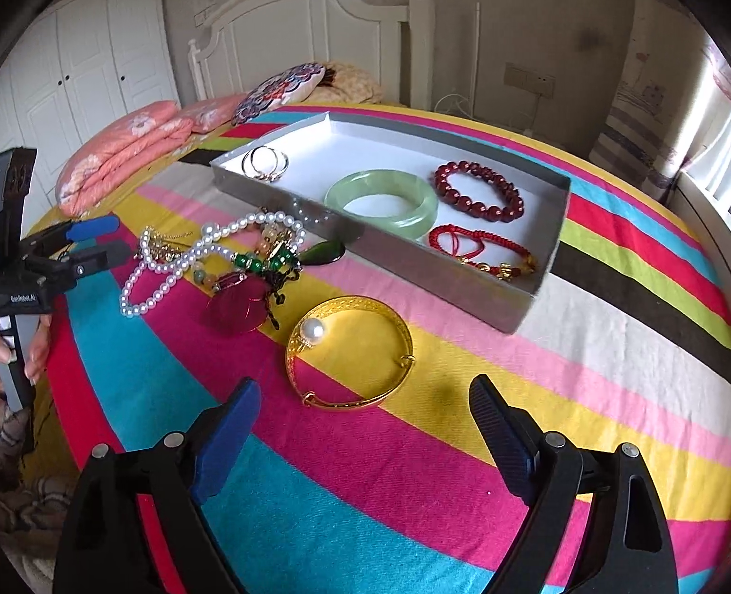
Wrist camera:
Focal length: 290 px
The z-distance from the camera to pixel (491, 376) is 4.9 in.
Measured from the camera, pixel (405, 509) is 3.6 in away.
In this photo, of pixel (222, 447) and pixel (289, 442), the more distant one is pixel (289, 442).
Taking depth into account, pixel (405, 509) and pixel (289, 442) are 2.2 in apart.
